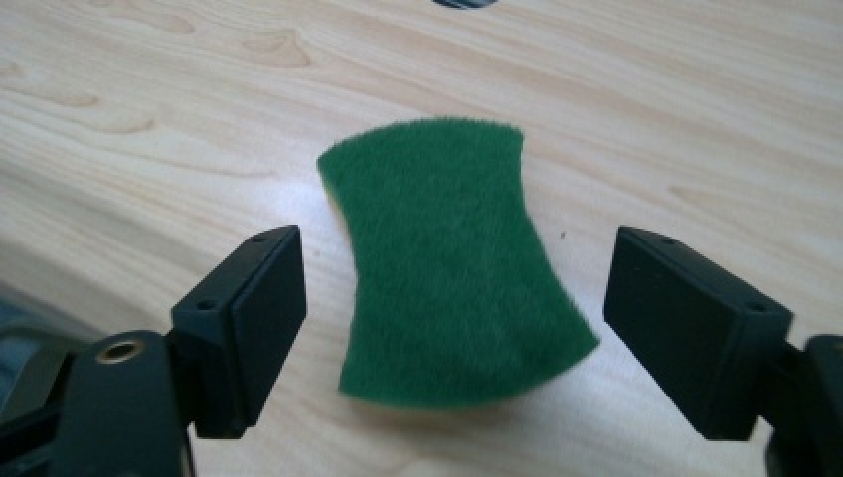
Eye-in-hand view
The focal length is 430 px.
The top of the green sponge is 3.0 cm above the tabletop.
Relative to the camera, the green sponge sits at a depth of 13.0 cm.
